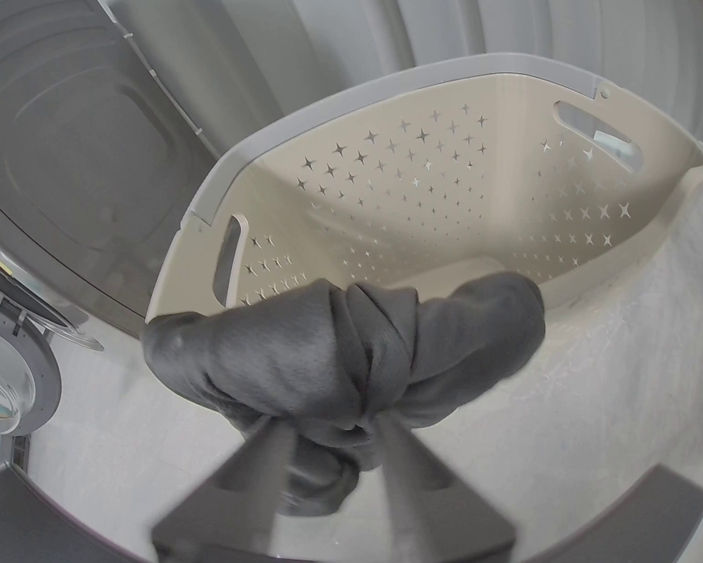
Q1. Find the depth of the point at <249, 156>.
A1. Estimated at 0.234 m.

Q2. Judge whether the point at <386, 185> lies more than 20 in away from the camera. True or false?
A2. False

